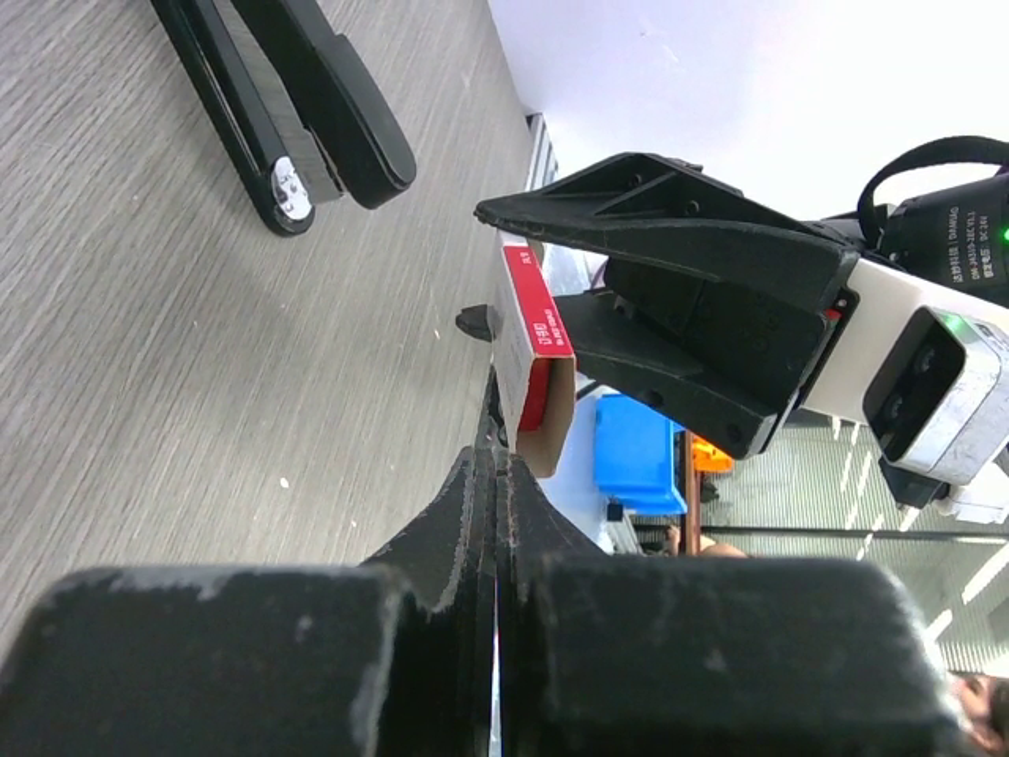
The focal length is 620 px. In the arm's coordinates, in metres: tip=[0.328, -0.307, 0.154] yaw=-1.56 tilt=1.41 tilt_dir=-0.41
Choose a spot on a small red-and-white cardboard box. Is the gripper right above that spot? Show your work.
Small red-and-white cardboard box: pixel (533, 355)
Where the gripper would land: (95, 476)
Error right in the picture ≈ -0.006 m, ignoring height (the point only appears right of the landing spot because of the viewpoint)
Error up in the picture ≈ 0.023 m
Picture right, in the arm's axes = (cos(yaw), sin(yaw)) = (cos(-1.56), sin(-1.56)) = (0.011, -1.000)
Picture up, in the arm's axes = (-sin(yaw), cos(yaw)) = (1.000, 0.011)
Move = error right × picture right + error up × picture up = -0.006 × (0.011, -1.000) + 0.023 × (1.000, 0.011) = (0.023, 0.006) m
New position = tip + move = (0.328, -0.307) + (0.023, 0.006) = (0.351, -0.301) m
Distance to move = √(0.023² + 0.006²) = 0.024 m
Lined up (within 0.02 m)? 0.024 ≥ 0.02, so no
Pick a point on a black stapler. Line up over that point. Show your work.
Black stapler: pixel (303, 119)
Where the gripper would land: (95, 476)
Error right in the picture ≈ 0.035 m
Error up in the picture ≈ 0.147 m
Picture right, in the arm's axes = (cos(yaw), sin(yaw)) = (cos(-1.56), sin(-1.56)) = (0.011, -1.000)
Picture up, in the arm's axes = (-sin(yaw), cos(yaw)) = (1.000, 0.011)
Move = error right × picture right + error up × picture up = 0.035 × (0.011, -1.000) + 0.147 × (1.000, 0.011) = (0.147, -0.033) m
New position = tip + move = (0.328, -0.307) + (0.147, -0.033) = (0.475, -0.340) m
Distance to move = √(0.147² + (-0.033)²) = 0.151 m
Lined up already (within 0.02 m)? 0.151 ≥ 0.02, so no
